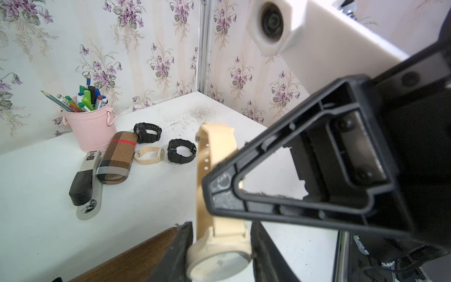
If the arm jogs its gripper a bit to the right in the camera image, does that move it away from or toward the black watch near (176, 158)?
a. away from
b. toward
a.
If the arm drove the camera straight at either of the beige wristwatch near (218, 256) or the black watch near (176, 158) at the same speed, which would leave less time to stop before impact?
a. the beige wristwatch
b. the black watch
a.
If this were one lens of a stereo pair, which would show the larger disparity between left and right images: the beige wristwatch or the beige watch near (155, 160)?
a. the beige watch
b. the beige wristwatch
b.
